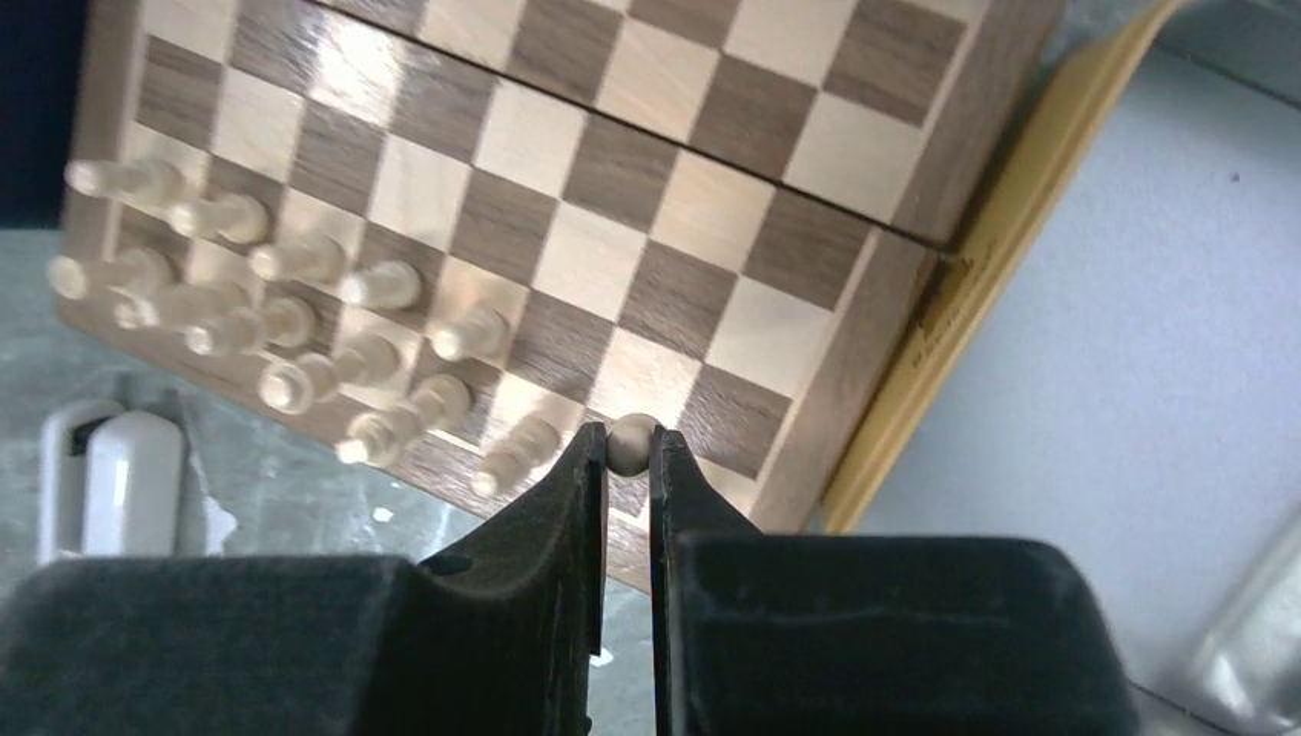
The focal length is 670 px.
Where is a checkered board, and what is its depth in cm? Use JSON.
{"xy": [701, 298], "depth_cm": 20.9}
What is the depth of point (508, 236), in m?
0.215
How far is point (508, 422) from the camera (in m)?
0.229
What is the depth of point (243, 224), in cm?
22.2
